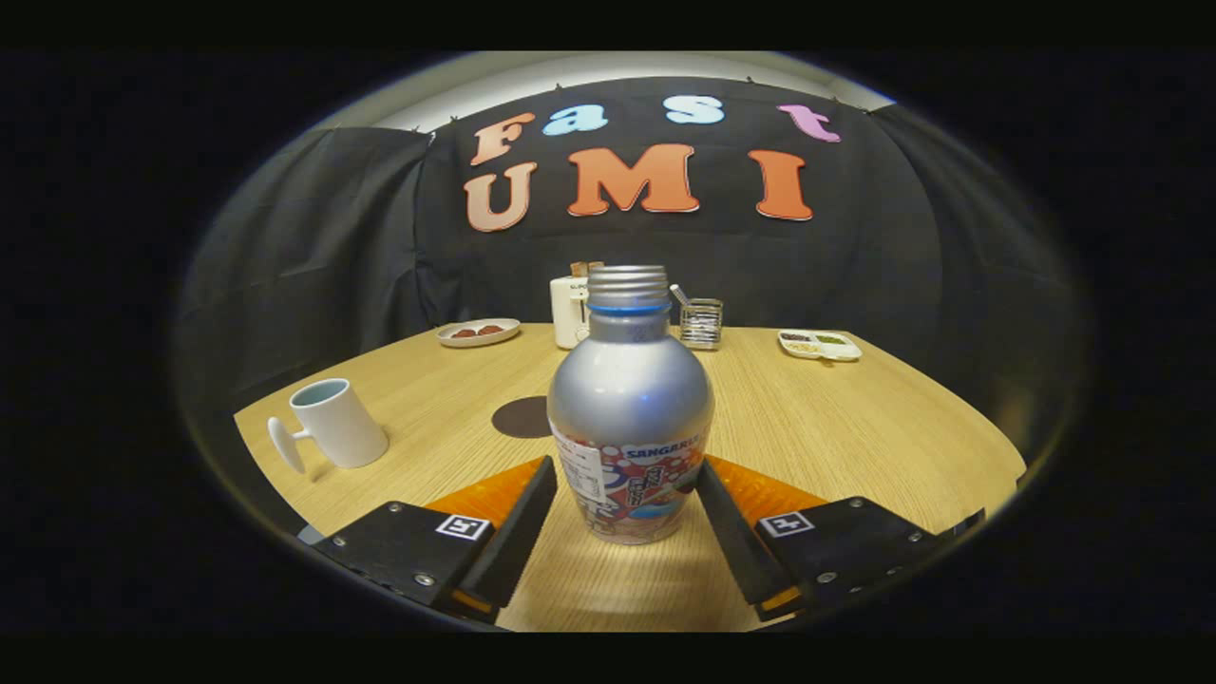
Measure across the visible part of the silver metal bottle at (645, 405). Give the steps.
Physical size ~ 6.5 cm
Endpoints: (547, 405), (712, 405)
Size in the image = 712 - 547 = 165 px
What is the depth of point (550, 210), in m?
0.822
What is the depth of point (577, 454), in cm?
11.9
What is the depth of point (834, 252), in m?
0.655
